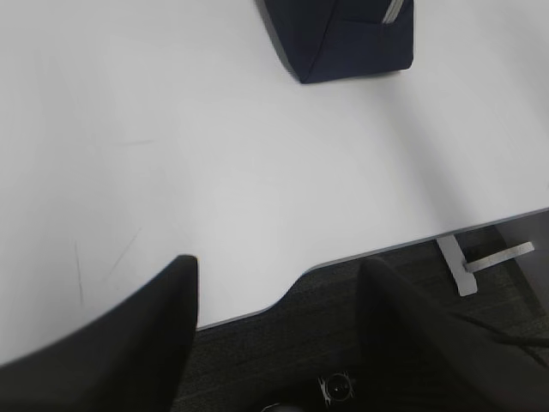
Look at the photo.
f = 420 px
### In the image from the wrist camera, what shift lines the gripper up on the bag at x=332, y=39? Report lengths in m. Roughly is fine.
Right by 0.05m / up by 0.06m

### How far past the fingertips, in the pointing direction, is the bag? Report lengths in m. Roughly is fine.
0.34m

